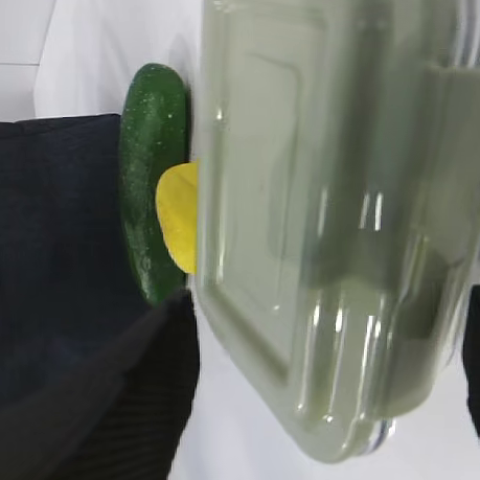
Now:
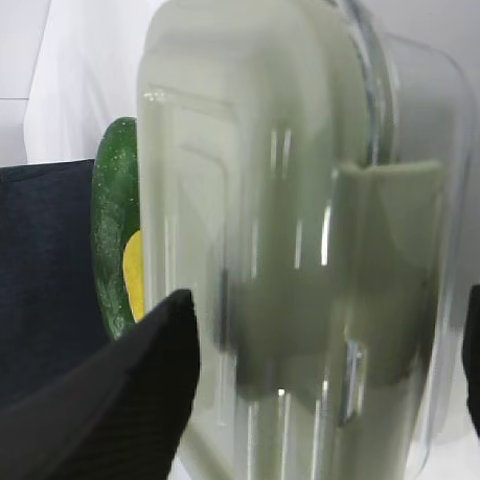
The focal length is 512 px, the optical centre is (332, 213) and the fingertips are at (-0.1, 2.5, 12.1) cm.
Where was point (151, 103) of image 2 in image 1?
[219, 12]
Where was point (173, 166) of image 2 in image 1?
[239, 76]
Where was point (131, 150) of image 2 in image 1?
[159, 93]
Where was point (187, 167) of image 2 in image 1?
[256, 76]
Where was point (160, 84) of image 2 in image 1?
out of view
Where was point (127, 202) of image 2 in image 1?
[154, 145]
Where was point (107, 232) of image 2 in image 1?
[135, 175]
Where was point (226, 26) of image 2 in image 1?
out of view
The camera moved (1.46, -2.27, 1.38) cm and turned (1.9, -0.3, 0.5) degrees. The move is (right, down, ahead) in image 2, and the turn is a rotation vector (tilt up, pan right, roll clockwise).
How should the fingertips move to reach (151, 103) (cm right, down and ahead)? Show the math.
Match in image 1: (219, 12)
Lens distortion: small
With the camera's turn undone = (219, 12) rotated by (-1.9, 0.3, -0.5) degrees = (222, 33)
Parallax in x = 222 - 151 = 71 px
Pixels from centre = 222 - 332 = -110 px
Depth = (focal length · move right - pixels from centre · move ahead) / parallax = (512 · 1.46 - (-110) · 1.38) / 71 = (747.52 - (-151.8)) / 71 = 899.32 / 71 = 12.7 cm
Right of the camera = (x - centre x) · depth / focal length = (151 - 332) · 12.7 / 512 = -4.5 cm
Down from the camera = (y - centre y) · depth / focal length = (103 - 213) · 12.7 / 512 = -2.7 cm
Offset = (right, down, depth) - fingertips = (-4.5, -2.7, 12.7) - (-0.1, 2.5, 12.1) = (-4.4, -5.2, 0.6) cm
Would closing now pinch that exact spot? no
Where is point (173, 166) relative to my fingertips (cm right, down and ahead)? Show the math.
Match in image 1: (239, 76)
Lens distortion: small
With the camera's turn undone = (239, 76) rotated by (-1.9, 0.3, -0.5) degrees = (241, 95)
Parallax in y = 95 - 166 = -71 px
Pixels from centre = 95 - 213 = -118 px
Depth = (focal length · move down - pixels from centre · move ahead) / parallax = (512 · (-2.27) - (-118) · 1.38) / (-71) = (-1162.24 - (-162.84)) / (-71) = -999.4 / (-71) = 14.1 cm
Right of the camera = (x - centre x) · depth / focal length = (173 - 332) · 14.1 / 512 = -4.4 cm
Down from the camera = (y - centre y) · depth / focal length = (166 - 213) · 14.1 / 512 = -1.3 cm
Offset = (right, down, depth) - fingertips = (-4.4, -1.3, 14.1) - (-0.1, 2.5, 12.1) = (-4.3, -3.8, 2.0) cm
Would closing now pinch that exact spot? no
